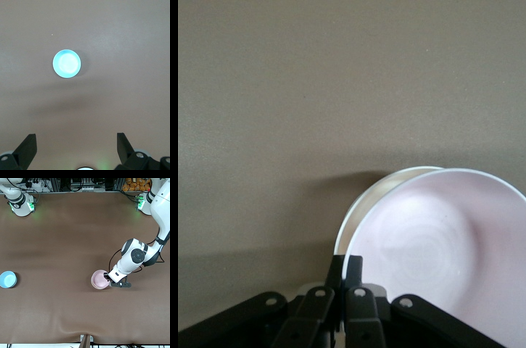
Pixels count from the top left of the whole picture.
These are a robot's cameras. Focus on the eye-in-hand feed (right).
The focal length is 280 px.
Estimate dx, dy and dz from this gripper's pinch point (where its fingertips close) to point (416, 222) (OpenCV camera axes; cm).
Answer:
(4.8, -3.0, 3.1)

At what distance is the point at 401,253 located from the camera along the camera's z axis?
0.643 feet

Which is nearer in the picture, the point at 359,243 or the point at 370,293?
the point at 370,293

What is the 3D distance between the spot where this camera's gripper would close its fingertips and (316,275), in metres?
0.051

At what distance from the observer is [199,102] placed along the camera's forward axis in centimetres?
18.8

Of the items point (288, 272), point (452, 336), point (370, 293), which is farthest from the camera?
point (288, 272)

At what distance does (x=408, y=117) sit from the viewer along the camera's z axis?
0.218m

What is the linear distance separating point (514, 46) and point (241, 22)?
21.7 centimetres

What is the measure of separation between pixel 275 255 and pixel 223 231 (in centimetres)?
3.9

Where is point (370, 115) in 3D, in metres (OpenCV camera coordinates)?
(0.014, -0.044, 0.212)

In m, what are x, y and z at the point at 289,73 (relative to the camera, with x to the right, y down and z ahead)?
(-0.043, -0.070, 0.199)

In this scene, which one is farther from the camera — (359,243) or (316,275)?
(316,275)

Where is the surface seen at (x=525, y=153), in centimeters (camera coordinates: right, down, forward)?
(15.3, -1.8, 24.0)

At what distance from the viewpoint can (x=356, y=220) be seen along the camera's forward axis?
181 millimetres

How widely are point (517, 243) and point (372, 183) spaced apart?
106 millimetres

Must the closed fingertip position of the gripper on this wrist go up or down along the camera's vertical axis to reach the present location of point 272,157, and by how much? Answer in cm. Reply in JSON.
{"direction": "up", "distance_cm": 7.5}

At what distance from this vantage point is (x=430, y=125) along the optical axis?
22.2 cm

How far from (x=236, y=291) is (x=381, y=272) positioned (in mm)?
102

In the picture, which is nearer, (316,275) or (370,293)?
(370,293)

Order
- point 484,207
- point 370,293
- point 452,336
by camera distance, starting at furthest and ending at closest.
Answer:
point 484,207 > point 370,293 > point 452,336

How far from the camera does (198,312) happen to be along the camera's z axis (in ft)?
0.636

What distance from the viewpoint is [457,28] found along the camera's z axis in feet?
0.733

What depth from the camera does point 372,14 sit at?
0.209m

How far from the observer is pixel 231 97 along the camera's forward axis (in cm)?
19.2

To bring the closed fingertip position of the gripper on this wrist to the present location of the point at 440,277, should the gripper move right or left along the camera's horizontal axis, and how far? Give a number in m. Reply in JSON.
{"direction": "right", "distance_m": 0.068}

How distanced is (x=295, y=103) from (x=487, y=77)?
0.525 ft

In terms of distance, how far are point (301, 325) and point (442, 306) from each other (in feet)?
0.453
